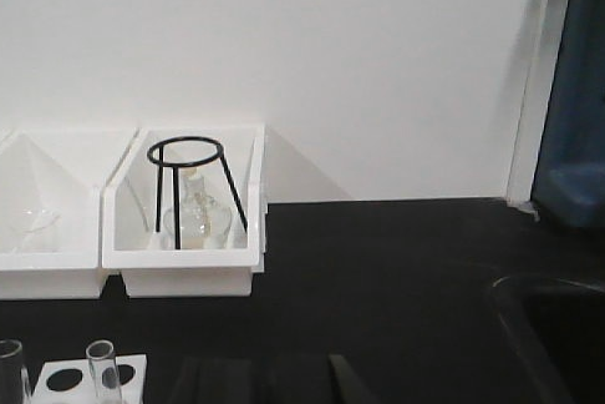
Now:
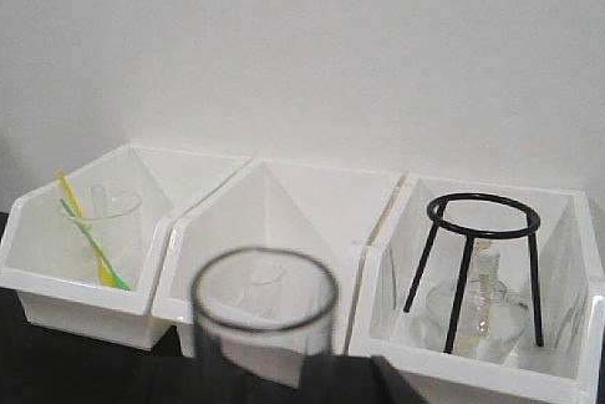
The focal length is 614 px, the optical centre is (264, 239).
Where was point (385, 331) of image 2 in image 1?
[135, 247]
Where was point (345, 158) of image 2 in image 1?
[91, 121]
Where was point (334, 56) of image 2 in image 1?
[61, 40]
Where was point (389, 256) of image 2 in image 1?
[131, 193]
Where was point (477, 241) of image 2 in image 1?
[182, 170]
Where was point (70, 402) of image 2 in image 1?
out of view
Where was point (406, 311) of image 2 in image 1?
[157, 231]
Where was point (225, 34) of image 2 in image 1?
out of view
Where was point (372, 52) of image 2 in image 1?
[91, 34]
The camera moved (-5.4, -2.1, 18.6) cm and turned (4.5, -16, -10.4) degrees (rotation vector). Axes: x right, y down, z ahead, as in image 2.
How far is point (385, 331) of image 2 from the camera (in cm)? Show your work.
In image 1: (135, 247)
Lens distortion: small
With the camera's turn undone = (135, 247) rotated by (-4.5, 16, 10.4) degrees = (304, 287)
Parallax in x = 304 - 385 = -81 px
Pixels from centre = 304 - 264 = 40 px
Depth = (focal length × move right - pixels from centre × move ahead) / parallax = (614 × (-5.4) - 40 × 18.6) / (-81) = (-3315.6 - 744) / (-81) = -4059.6 / (-81) = 50.1 cm
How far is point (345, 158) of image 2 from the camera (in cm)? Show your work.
In image 1: (91, 121)
Lens distortion: small
With the camera's turn undone = (91, 121) rotated by (-4.5, 16, 10.4) degrees = (286, 161)
Parallax in x = 286 - 345 = -59 px
Pixels from centre = 286 - 264 = 22 px
Depth = (focal length × move right - pixels from centre × move ahead) / parallax = (614 × (-5.4) - 22 × 18.6) / (-59) = (-3315.6 - 409.2) / (-59) = -3724.8 / (-59) = 63.1 cm
